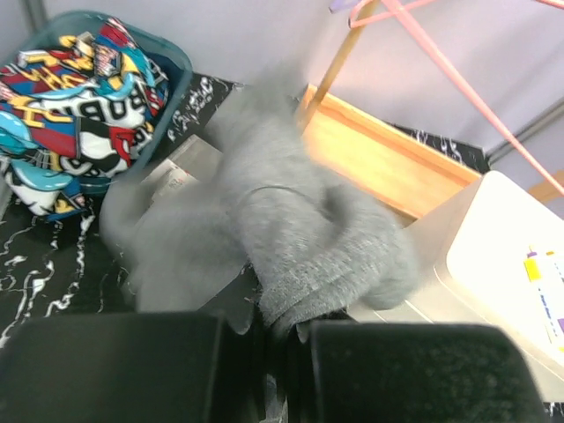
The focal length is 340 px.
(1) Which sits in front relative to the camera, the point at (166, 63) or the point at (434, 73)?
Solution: The point at (166, 63).
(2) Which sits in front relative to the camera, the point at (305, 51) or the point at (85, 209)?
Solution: The point at (85, 209).
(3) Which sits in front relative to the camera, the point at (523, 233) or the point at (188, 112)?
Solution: The point at (523, 233).
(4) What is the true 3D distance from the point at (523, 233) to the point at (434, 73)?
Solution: 461 millimetres.
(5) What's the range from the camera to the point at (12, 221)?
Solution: 502 millimetres.
